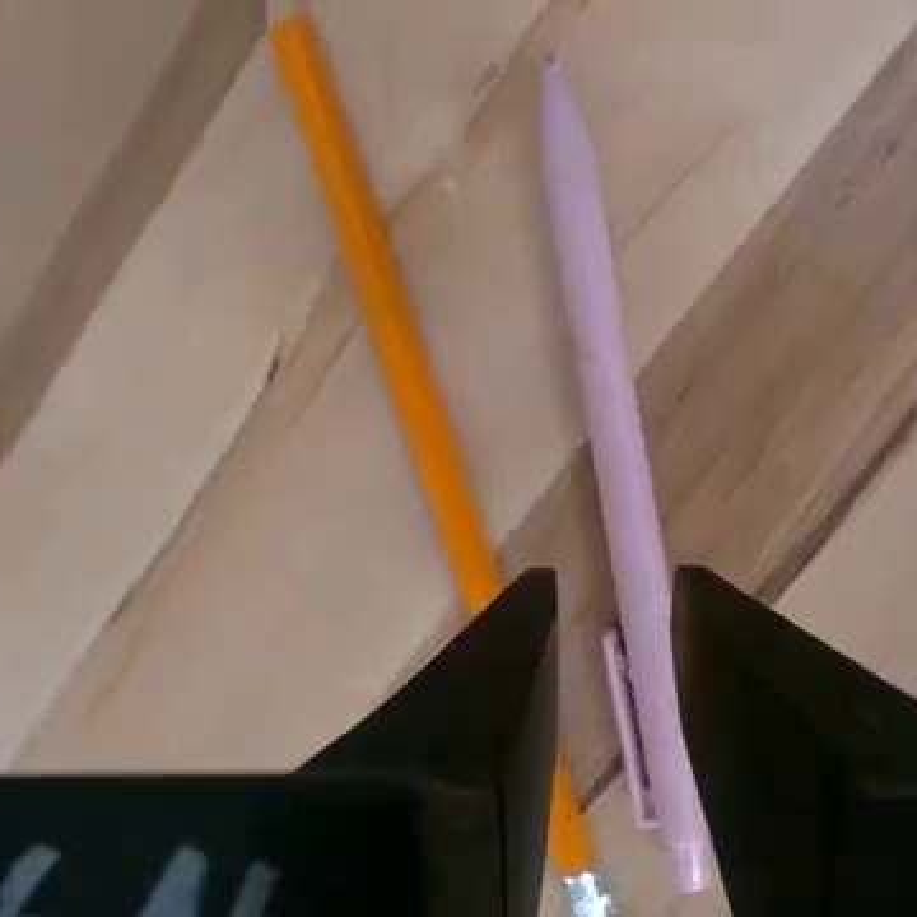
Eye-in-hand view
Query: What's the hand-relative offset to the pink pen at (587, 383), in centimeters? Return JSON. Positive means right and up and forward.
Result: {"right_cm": -0.3, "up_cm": 1.8, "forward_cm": 4.5}
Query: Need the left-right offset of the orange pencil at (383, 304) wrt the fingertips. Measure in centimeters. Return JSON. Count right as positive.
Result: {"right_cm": -3.9}
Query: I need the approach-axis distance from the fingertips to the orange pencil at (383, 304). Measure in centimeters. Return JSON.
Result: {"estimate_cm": 5.0}
